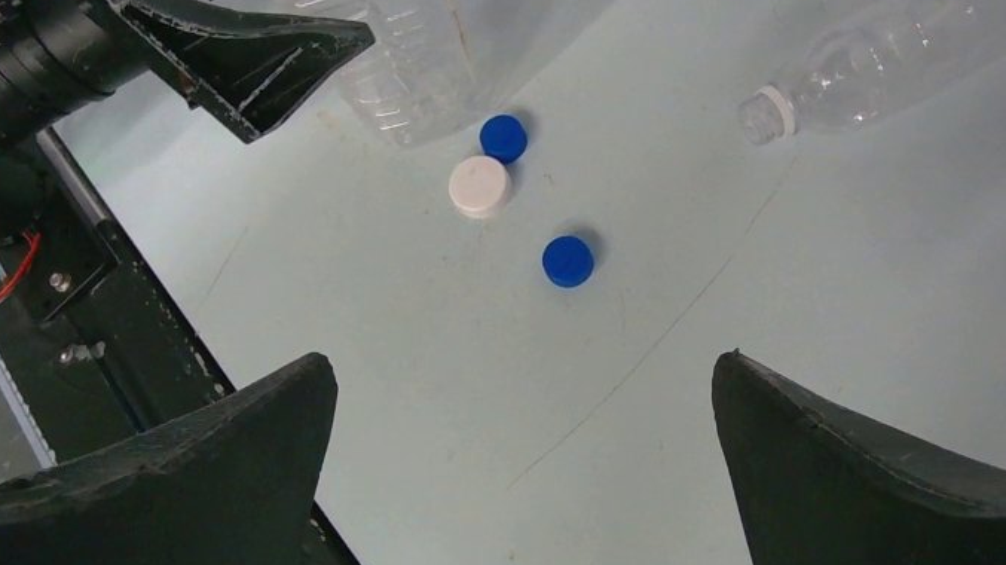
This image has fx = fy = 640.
If the image is turned a quarter turn clockwise, does the plain bottle near 988,2 end up lower or higher than the blue cap near 568,256?
Lower
If the robot grabbed at the view's centre and missed the plain bottle near 988,2, which way should the next attempt move, right or left?
Right
